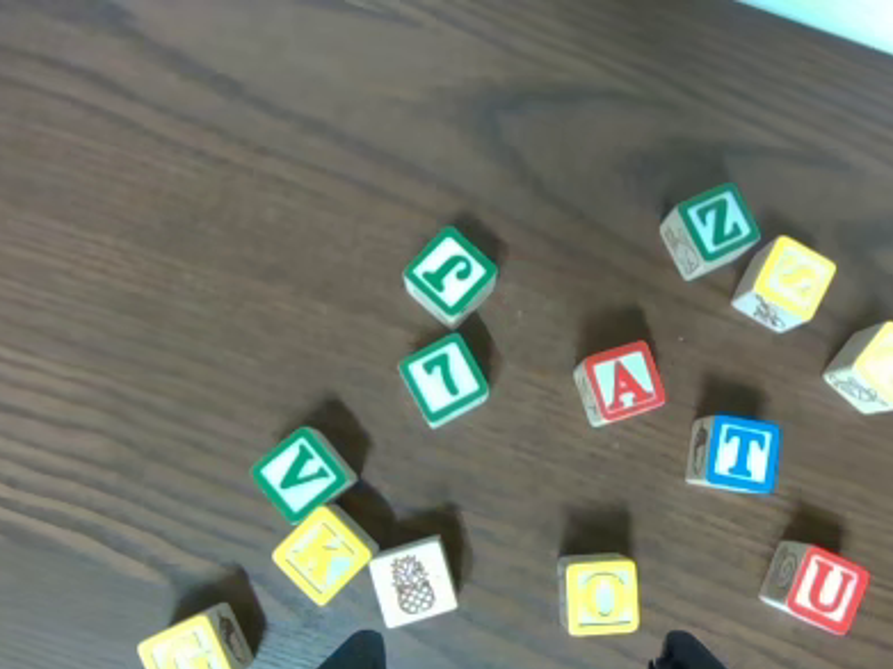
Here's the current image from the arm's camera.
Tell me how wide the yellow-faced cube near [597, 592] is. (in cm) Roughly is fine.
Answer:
3 centimetres
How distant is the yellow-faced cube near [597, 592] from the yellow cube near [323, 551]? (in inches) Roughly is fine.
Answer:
5 inches
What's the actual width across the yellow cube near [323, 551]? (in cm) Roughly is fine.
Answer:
3 centimetres
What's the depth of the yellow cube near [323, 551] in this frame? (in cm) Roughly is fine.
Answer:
30 centimetres
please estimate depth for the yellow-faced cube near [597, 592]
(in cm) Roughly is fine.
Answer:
31 centimetres
